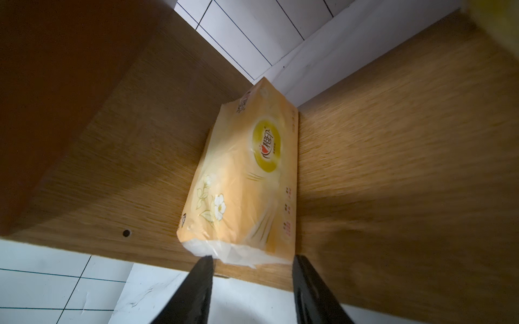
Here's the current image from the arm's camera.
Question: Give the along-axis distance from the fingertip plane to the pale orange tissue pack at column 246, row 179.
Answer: 4cm along the approach axis.

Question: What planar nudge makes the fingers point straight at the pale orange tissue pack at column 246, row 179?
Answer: Go 1cm to the left and 3cm up.

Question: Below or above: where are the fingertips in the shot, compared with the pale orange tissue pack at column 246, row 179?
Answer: In the shot, the fingertips are below the pale orange tissue pack at column 246, row 179.

